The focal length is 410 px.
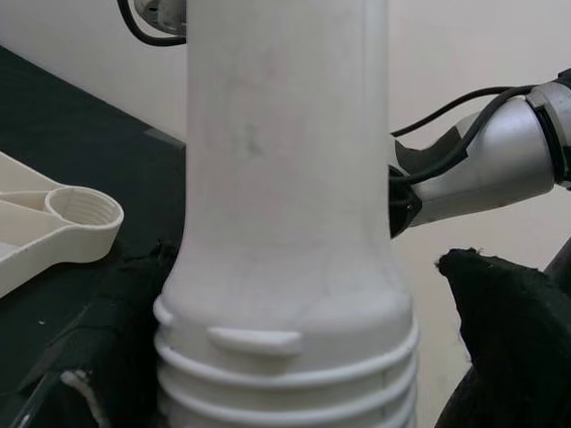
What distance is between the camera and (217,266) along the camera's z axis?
6.4 cm

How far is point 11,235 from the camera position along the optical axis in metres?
0.276

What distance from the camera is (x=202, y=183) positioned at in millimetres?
65

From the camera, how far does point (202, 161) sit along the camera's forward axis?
0.065 metres

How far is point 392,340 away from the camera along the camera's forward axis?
0.204 feet

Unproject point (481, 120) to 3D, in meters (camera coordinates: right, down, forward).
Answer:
(0.121, -0.058, 0.251)

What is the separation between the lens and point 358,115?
60 mm

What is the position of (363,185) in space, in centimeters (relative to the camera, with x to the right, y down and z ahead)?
(1.2, -0.4, 6.1)

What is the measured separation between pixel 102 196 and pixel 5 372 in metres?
0.157

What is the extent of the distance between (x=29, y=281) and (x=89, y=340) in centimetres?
25.3

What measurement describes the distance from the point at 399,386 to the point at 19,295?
0.887ft

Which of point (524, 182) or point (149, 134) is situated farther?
point (149, 134)

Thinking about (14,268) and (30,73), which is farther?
(30,73)

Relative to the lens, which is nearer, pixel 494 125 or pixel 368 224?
pixel 368 224

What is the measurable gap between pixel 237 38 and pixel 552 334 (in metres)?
0.067

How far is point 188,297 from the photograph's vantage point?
6.5 cm

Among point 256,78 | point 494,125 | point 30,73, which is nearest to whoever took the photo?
point 256,78

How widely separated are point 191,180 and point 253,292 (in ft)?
0.070

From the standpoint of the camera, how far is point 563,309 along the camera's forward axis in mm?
67

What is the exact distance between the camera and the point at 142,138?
1.853ft

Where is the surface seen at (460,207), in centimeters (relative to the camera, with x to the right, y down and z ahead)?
(11.6, -0.4, 26.8)

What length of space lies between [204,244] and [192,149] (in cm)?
1.6

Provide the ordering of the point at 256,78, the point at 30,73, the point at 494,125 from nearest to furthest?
the point at 256,78
the point at 494,125
the point at 30,73
